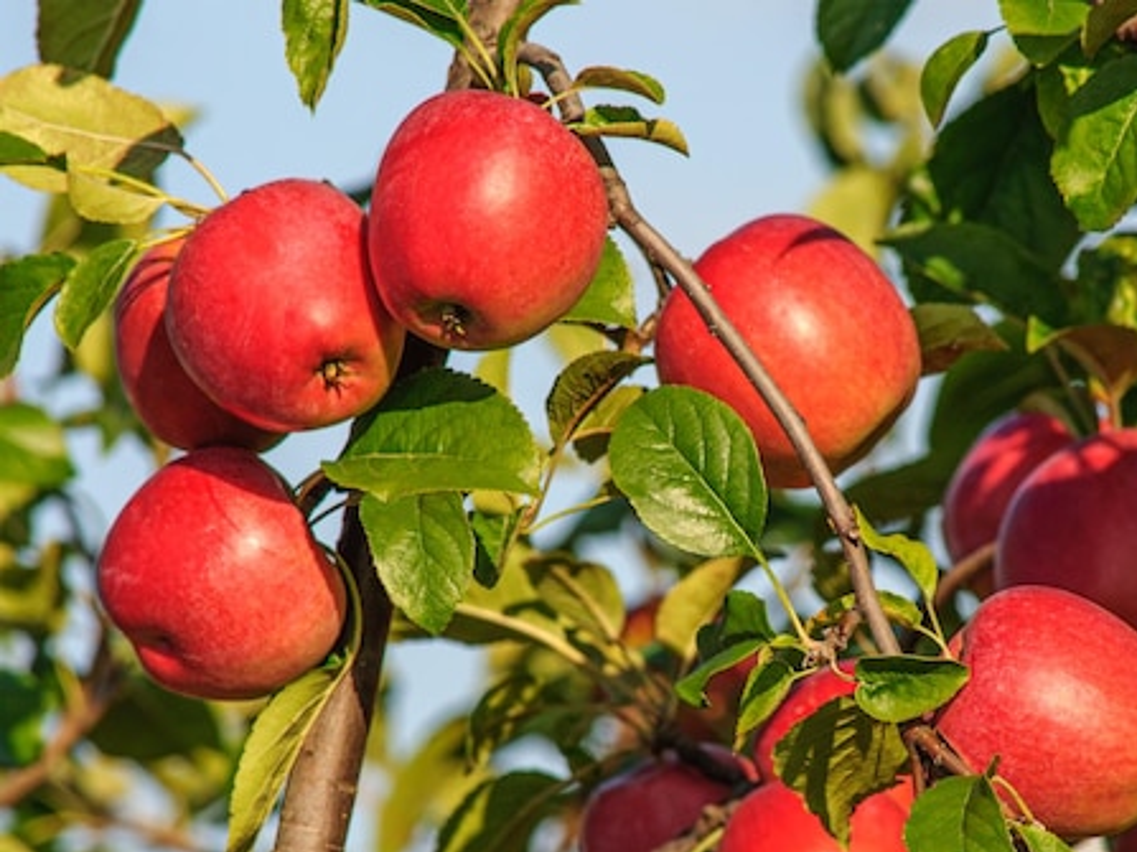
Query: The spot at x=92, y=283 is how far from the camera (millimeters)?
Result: Roughly 934mm.
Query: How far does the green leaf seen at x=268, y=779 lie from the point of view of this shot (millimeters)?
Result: Roughly 937mm.
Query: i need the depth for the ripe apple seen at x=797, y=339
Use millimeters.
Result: Roughly 963mm.
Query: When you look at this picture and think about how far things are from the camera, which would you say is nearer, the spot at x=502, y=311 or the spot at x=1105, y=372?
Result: The spot at x=502, y=311.
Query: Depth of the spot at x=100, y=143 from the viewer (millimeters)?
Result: Roughly 993mm.
